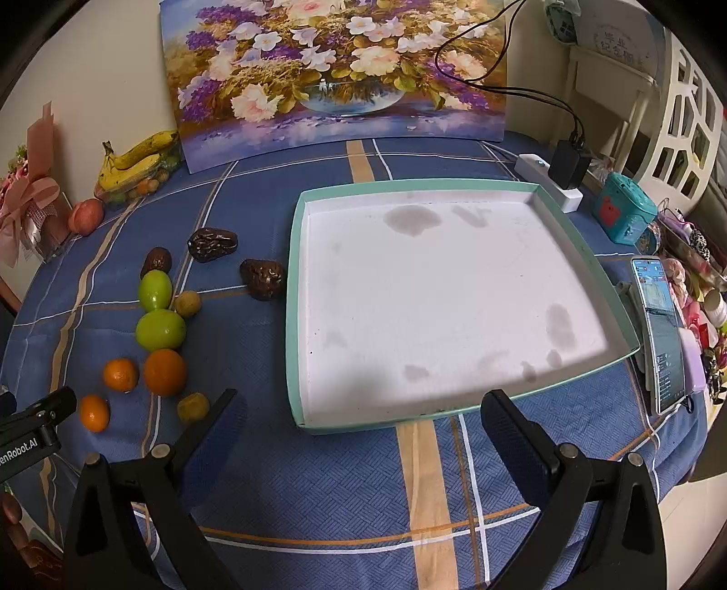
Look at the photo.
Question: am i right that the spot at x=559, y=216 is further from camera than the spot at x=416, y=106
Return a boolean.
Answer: False

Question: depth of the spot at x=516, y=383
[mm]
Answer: Maybe 178 millimeters.

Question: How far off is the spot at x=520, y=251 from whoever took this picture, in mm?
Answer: Depth: 246 millimeters.

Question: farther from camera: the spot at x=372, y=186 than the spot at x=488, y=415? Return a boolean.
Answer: True

